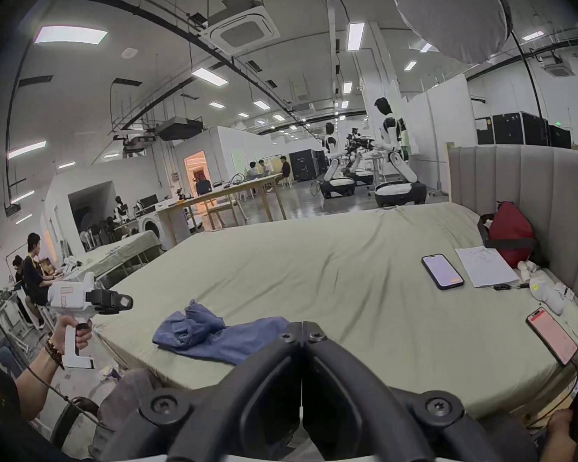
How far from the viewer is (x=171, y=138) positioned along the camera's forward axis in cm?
613.2

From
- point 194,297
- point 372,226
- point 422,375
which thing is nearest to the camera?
point 422,375

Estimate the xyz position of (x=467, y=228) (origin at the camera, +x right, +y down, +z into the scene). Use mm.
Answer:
(728, -19, 600)

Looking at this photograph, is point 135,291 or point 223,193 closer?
point 135,291

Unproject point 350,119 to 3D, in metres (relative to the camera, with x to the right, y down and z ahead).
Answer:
(2.520, -4.729, 7.330)

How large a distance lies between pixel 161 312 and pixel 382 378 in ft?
2.223

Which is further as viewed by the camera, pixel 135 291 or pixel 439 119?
pixel 439 119

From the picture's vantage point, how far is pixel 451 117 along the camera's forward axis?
1.876 m

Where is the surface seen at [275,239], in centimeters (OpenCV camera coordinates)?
(-6.9, 4.3, 104.0)

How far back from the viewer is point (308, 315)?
0.449 m

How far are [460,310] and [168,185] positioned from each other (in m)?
8.731

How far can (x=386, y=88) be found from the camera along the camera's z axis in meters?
4.407

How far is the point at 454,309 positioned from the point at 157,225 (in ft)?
10.734

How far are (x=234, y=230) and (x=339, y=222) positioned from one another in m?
0.772

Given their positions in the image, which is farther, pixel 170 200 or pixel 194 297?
pixel 170 200

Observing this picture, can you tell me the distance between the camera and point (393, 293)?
437 millimetres

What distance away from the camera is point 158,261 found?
1.168 meters

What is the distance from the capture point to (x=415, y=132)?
3.019 meters

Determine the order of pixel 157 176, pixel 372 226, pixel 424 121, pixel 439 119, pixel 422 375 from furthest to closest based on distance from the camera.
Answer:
pixel 157 176 → pixel 424 121 → pixel 439 119 → pixel 372 226 → pixel 422 375

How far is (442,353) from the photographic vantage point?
0.242 m

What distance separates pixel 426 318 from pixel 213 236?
55.41 inches

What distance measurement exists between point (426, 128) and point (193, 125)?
7.121 meters

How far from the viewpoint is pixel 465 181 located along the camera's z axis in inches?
29.43
